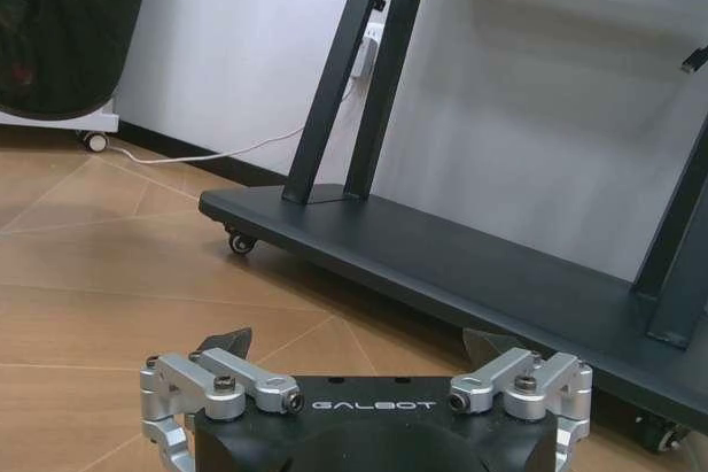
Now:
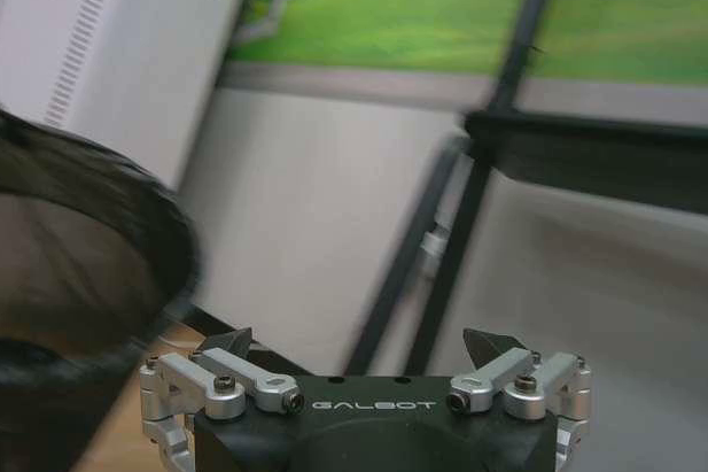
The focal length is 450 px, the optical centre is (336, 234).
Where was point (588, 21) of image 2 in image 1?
out of view
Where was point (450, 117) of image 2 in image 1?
out of view
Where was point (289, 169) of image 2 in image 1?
out of view
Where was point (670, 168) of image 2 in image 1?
out of view
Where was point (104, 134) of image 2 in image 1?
out of view
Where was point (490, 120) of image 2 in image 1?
out of view
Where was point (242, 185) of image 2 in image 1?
[183, 2]
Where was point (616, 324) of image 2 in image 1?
[538, 83]
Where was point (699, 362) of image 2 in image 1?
[599, 103]
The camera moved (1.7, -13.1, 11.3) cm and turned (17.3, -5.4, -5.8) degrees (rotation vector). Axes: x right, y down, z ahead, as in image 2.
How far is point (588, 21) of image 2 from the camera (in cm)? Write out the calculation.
Same point in image 1: out of view, so can't triangulate
Estimated depth ≈ 81.6 cm
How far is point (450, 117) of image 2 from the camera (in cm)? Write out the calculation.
Same point in image 1: out of view, so can't triangulate
Estimated depth ≈ 93.2 cm
